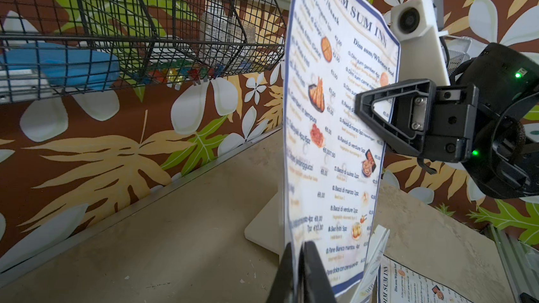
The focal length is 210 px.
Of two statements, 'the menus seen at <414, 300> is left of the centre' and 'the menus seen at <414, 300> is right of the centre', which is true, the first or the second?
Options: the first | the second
the second
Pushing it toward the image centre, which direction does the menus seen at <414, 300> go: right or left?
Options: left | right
left
